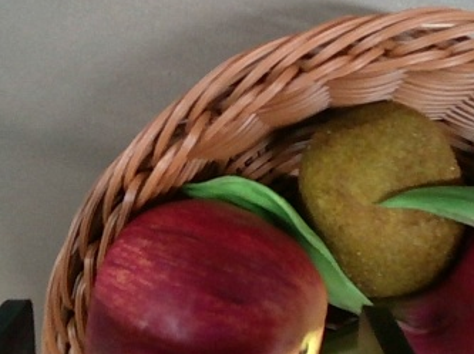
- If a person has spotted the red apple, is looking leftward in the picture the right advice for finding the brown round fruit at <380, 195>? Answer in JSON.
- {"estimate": "no"}
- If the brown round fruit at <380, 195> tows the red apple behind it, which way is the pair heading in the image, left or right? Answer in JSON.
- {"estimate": "right"}
